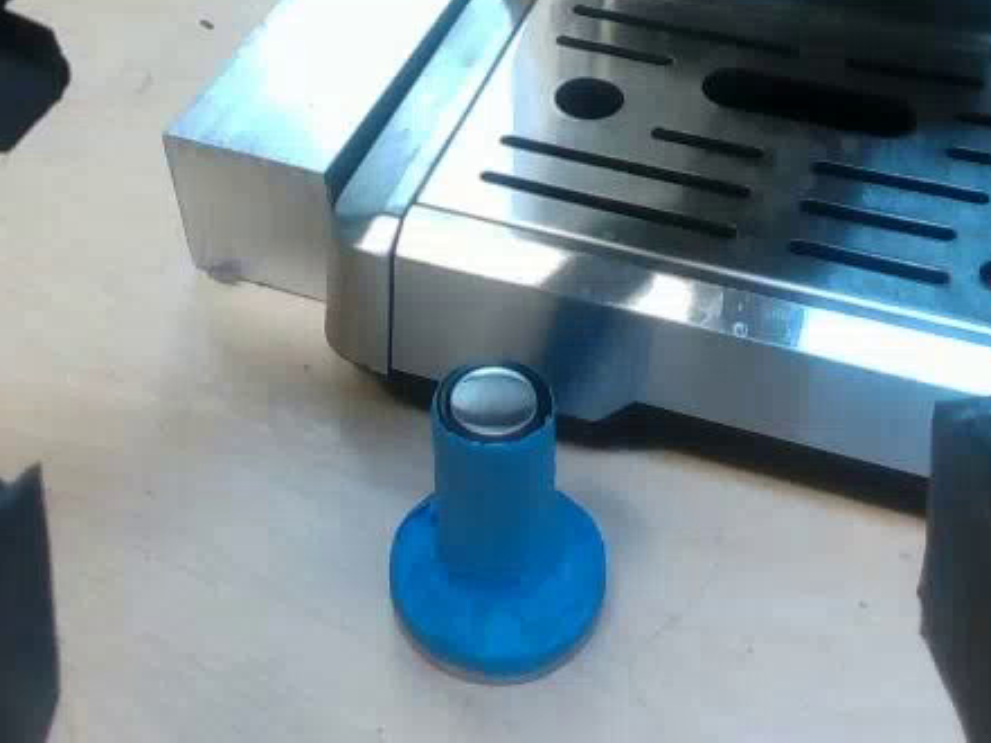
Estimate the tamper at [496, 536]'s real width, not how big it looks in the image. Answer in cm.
4.6 cm
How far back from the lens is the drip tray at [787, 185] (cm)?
34.6 cm
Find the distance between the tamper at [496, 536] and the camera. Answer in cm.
29.4 cm
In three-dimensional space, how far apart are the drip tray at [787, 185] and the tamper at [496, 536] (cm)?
11.9 cm
